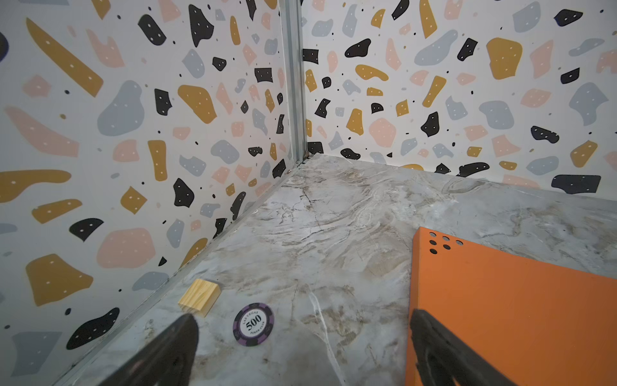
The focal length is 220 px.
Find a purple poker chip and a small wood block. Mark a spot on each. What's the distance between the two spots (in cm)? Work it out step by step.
Purple poker chip: pixel (254, 322), depth ≈ 21.6 cm
Small wood block: pixel (200, 296), depth ≈ 22.9 cm
Offset across the image ≈ 6.3 cm
Depth offset = 22.9 − 21.6 = 1.3 cm
Total distance = √(offset across the image² + depth offset²) = √(6.3² + 1.3²) = 6.4 cm
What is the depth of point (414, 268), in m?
0.24
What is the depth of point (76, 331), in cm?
23.8
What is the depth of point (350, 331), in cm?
20.5
